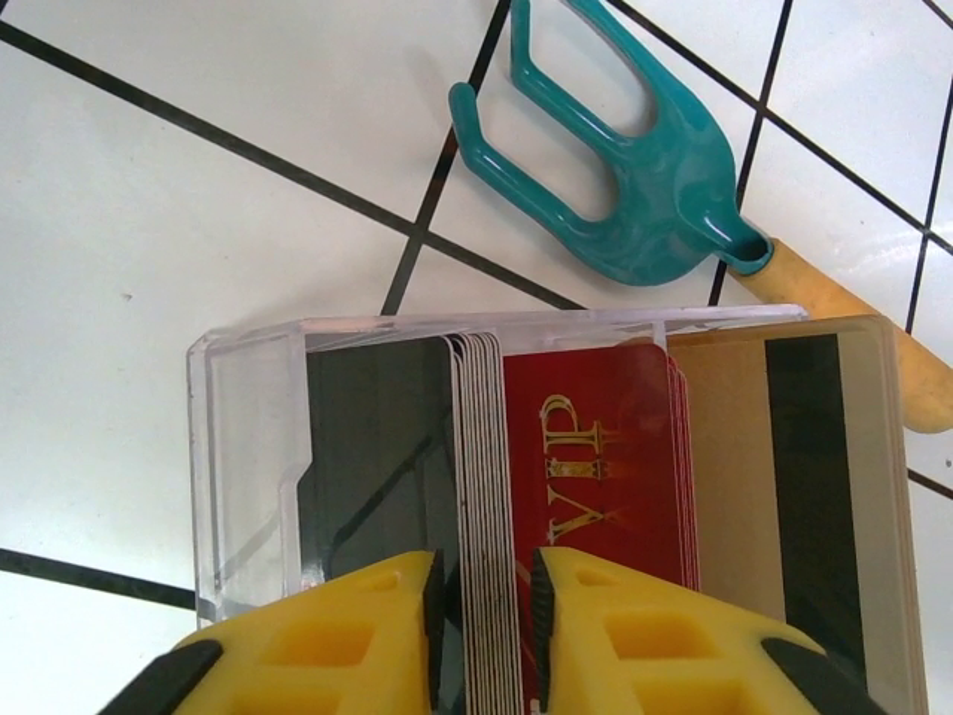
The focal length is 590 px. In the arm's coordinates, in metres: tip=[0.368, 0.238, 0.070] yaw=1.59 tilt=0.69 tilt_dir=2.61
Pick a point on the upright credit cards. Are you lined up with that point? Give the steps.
Upright credit cards: at (596, 477)
Spot straight below the gripper: (489, 581)
Error right in the image ~ 0.017 m
Error up in the image ~ 0.016 m
Image right, in the arm's axes = (cos(yaw), sin(yaw)) = (cos(1.59), sin(1.59)) = (-0.019, 1.000)
Image up, in the arm's axes = (-sin(yaw), cos(yaw)) = (-1.000, -0.019)
Move = error right * image right + error up * image up = 0.017 * (-0.019, 1.000) + 0.016 * (-1.000, -0.019) = (-0.016, 0.017) m
Target = tip + move = (0.368, 0.238) + (-0.016, 0.017) = (0.352, 0.255) m
Distance to move = sqrt((-0.016)**2 + 0.017**2) = 0.023 m
Lined up (within 0.02 m)? 0.023 >= 0.02, so no
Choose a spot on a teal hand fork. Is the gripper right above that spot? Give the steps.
Teal hand fork: at (611, 134)
Spot straight below the gripper: (489, 581)
Error right in the image ~ 0.063 m
Error up in the image ~ 0.109 m
Image right, in the arm's axes = (cos(yaw), sin(yaw)) = (cos(1.59), sin(1.59)) = (-0.019, 1.000)
Image up, in the arm's axes = (-sin(yaw), cos(yaw)) = (-1.000, -0.019)
Move = error right * image right + error up * image up = 0.063 * (-0.019, 1.000) + 0.109 * (-1.000, -0.019) = (-0.110, 0.061) m
Target = tip + move = (0.368, 0.238) + (-0.110, 0.061) = (0.258, 0.299) m
Distance to move = sqrt((-0.110)**2 + 0.061**2) = 0.126 m
Lined up (within 0.02 m)? 0.126 >= 0.02, so no
